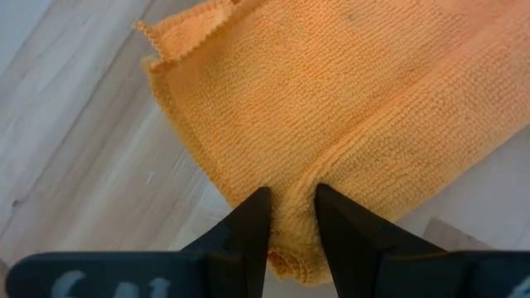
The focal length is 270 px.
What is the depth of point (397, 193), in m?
0.099
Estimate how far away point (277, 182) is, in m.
0.110
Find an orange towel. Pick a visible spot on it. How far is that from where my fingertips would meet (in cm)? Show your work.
Where the fingertips would meet: at (292, 198), depth ≈ 11.0 cm
Orange towel: at (291, 186), depth ≈ 10.7 cm
Ahead = object depth − fingertip depth = 10.7 − 11.0 = -0.3 cm
Right of the fingertips ≈ 0.0 cm
Down from the fingertips ≈ -0.5 cm
Straight-line distance = √(ahead² + right² + down²) = √((-0.3)² + 0.0² + (-0.5)²) = 0.6 cm
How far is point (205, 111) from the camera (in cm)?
12.1
